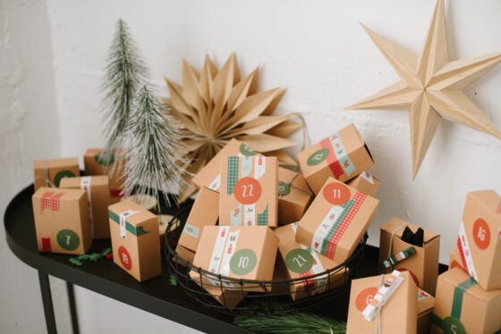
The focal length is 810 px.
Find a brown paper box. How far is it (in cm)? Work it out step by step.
Location: (336, 221)
Endpoints: (314, 249), (359, 191)
Apparent size = sqrt((359 - 314)^2 + (249 - 191)^2) = 73 px
Real size: about 10.3 cm
Distance = focal length * real size / apparent size = 810 * 10.3 / 73 = 114.3 cm
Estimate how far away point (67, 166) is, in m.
1.453
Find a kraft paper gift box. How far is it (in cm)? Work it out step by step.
Location: (235, 256)
Endpoints: (193, 264), (276, 248)
Apparent size = sqrt((276 - 193)^2 + (264 - 248)^2) = 85 px
Real size: about 11.7 cm
Distance = focal length * real size / apparent size = 810 * 11.7 / 85 = 111.5 cm
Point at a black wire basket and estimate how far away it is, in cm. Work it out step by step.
Location: (245, 289)
Endpoints: (168, 270), (345, 291)
Apparent size = sqrt((345 - 168)^2 + (291 - 270)^2) = 178 px
Real size: about 25.0 cm
Distance = focal length * real size / apparent size = 810 * 25.0 / 178 = 113.8 cm
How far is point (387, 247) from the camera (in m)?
1.168
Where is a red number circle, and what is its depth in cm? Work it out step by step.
Location: (481, 233)
Endpoints: (479, 218), (483, 248)
Apparent size = sqrt((483 - 479)^2 + (248 - 218)^2) = 30 px
Real size: about 3.8 cm
Distance = focal length * real size / apparent size = 810 * 3.8 / 30 = 102.6 cm
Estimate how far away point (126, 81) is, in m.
1.401
